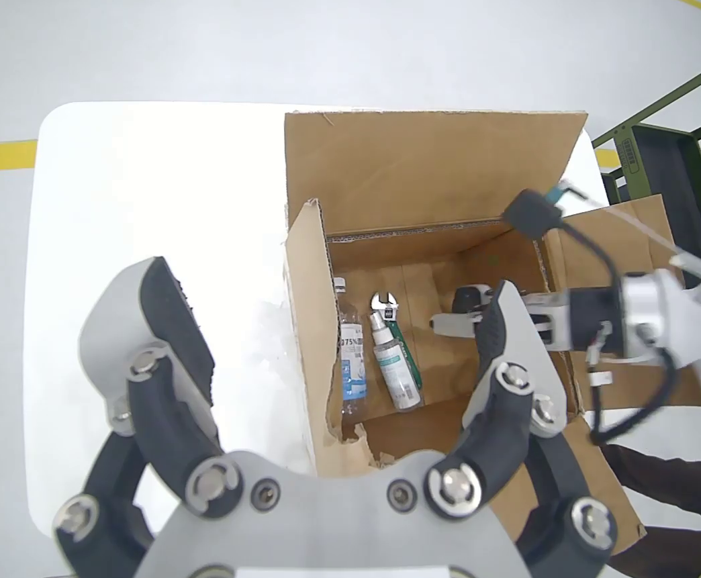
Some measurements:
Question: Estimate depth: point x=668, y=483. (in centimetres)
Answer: The depth is 86.8 centimeters.

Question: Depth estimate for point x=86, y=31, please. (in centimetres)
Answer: Maybe 101.2 centimeters.

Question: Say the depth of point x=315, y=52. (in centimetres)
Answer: Its depth is about 125.0 centimeters.

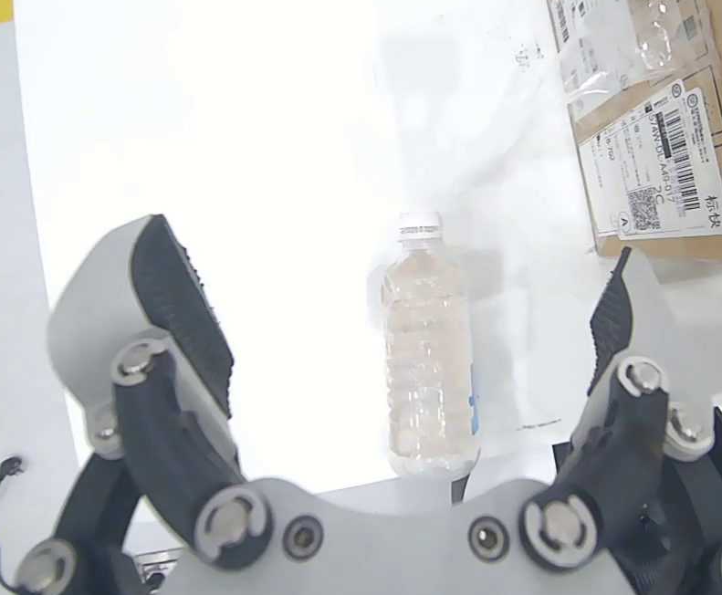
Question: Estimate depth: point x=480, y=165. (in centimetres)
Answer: The depth is 33.3 centimeters.

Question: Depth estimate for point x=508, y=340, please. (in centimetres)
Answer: Maybe 34.9 centimeters.

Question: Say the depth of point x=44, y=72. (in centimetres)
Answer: Its depth is about 33.5 centimeters.

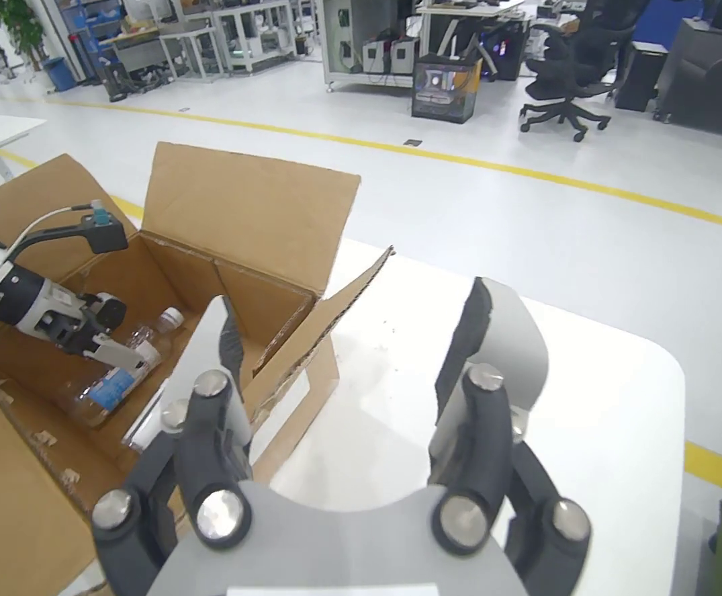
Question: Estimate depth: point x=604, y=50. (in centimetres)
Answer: The depth is 183.9 centimeters.

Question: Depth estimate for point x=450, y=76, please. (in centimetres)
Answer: Maybe 233.6 centimeters.

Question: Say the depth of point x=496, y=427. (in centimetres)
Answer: Its depth is about 7.2 centimeters.

